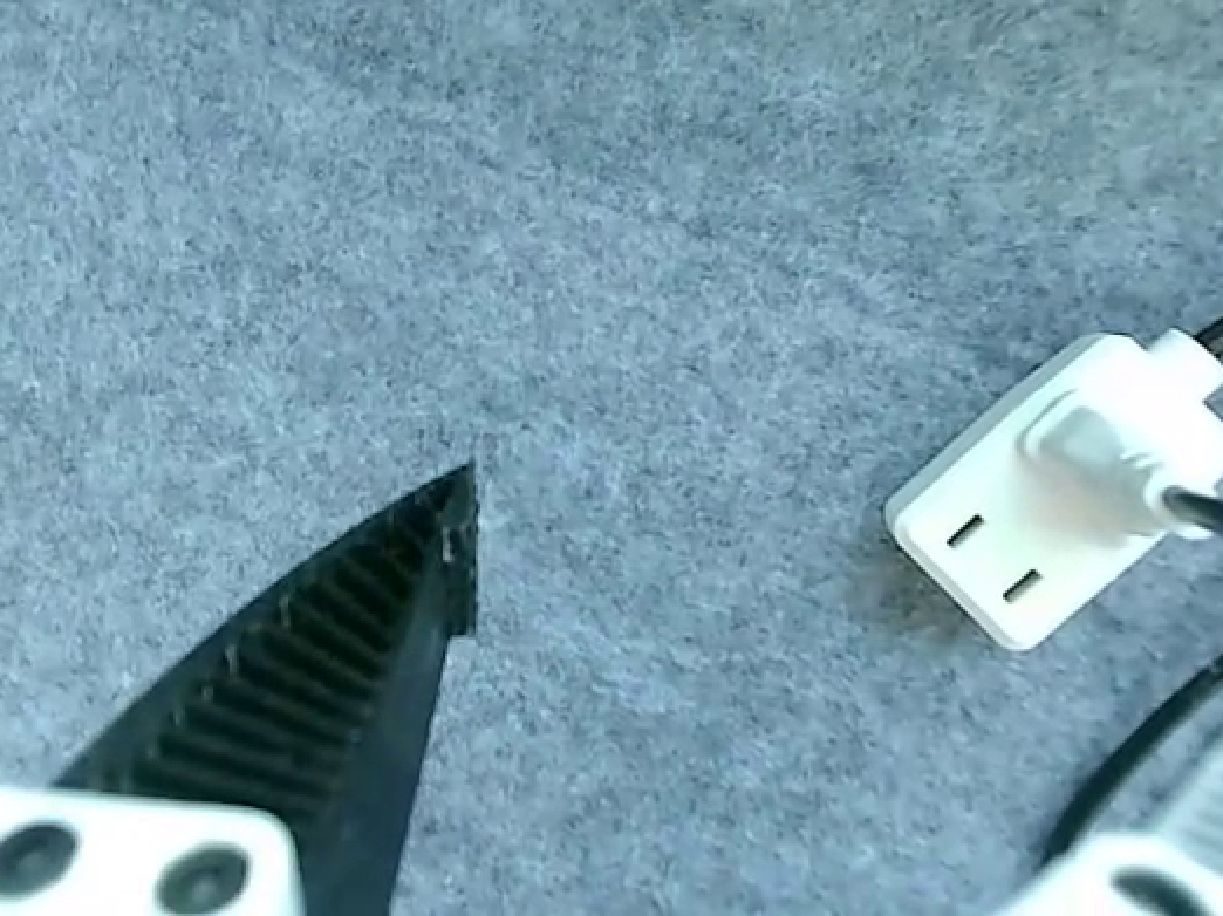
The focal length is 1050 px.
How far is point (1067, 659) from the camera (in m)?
0.18
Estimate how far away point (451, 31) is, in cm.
21.5
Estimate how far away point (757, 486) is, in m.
0.20
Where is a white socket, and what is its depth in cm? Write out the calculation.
Location: (1048, 497)
Edge pixels: (947, 589), (1209, 354)
Size in the image = √((1209 - 947)² + (589 - 354)²) = 352 px
Physical size ≈ 5.6 cm
Depth = focal length · physical size / size in the image = 1050 · 5.6 / 352 = 16.7 cm
